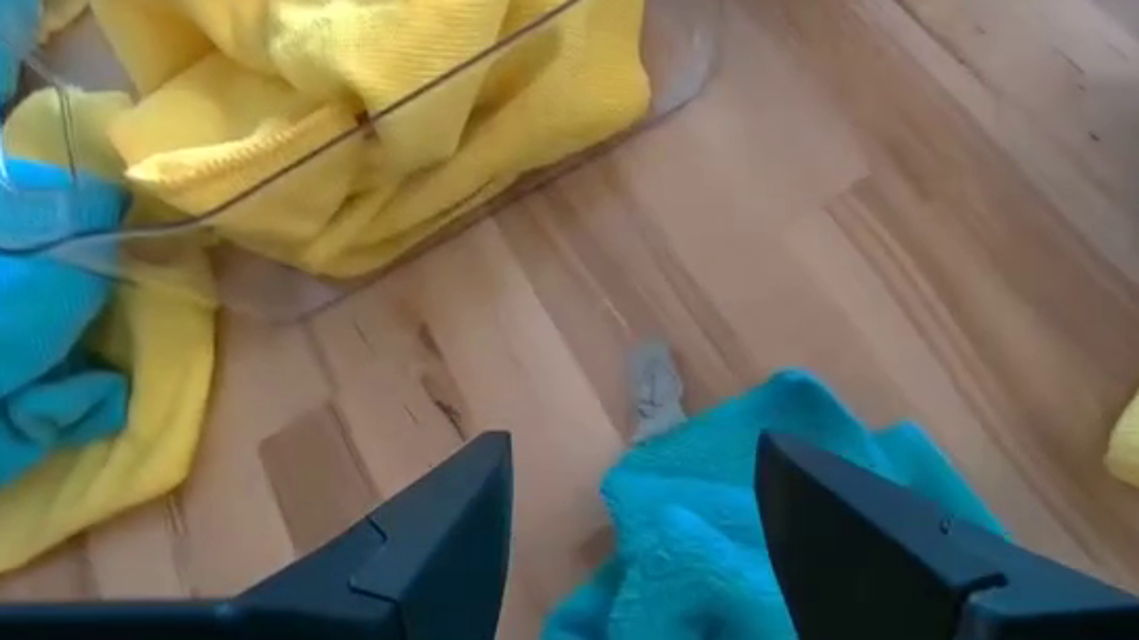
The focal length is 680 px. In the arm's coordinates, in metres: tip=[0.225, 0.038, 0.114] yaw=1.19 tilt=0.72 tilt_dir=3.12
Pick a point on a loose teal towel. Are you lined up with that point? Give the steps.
Loose teal towel: pixel (735, 575)
Going straight down, the gripper lands at: (719, 508)
Gap right in the image ≈ 0.004 m
Gap up in the image ≈ -0.020 m
Image right, in the arm's axes = (cos(yaw), sin(yaw)) = (cos(1.19), sin(1.19)) = (0.372, 0.928)
Image up, in the arm's axes = (-sin(yaw), cos(yaw)) = (-0.928, 0.372)
Move = gap right × image right + gap up × image up = 0.004 × (0.372, 0.928) + (-0.020) × (-0.928, 0.372) = (0.020, -0.004) m
Goal = tip + move = (0.225, 0.038) + (0.020, -0.004) = (0.245, 0.034) m
Length of the move = √(0.020² + (-0.004)²) = 0.02040 m
Lined up (within 0.02 m)? 0.02040 ≥ 0.02, so no
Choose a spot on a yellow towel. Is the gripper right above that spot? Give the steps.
Yellow towel: pixel (346, 89)
Going straight down, the gripper lands at: (719, 508)
Gap right in the image ≈ -0.101 m
Gap up in the image ≈ 0.126 m
Image right, in the arm's axes = (cos(yaw), sin(yaw)) = (cos(1.19), sin(1.19)) = (0.372, 0.928)
Image up, in the arm's axes = (-sin(yaw), cos(yaw)) = (-0.928, 0.372)
Move = gap right × image right + gap up × image up = -0.101 × (0.372, 0.928) + 0.126 × (-0.928, 0.372) = (-0.154, -0.047) m
Goal = tip + move = (0.225, 0.038) + (-0.154, -0.047) = (0.071, -0.009) m
Length of the move = √((-0.154)² + (-0.047)²) = 0.161 m
Lined up (within 0.02 m)? 0.161 ≥ 0.02, so no
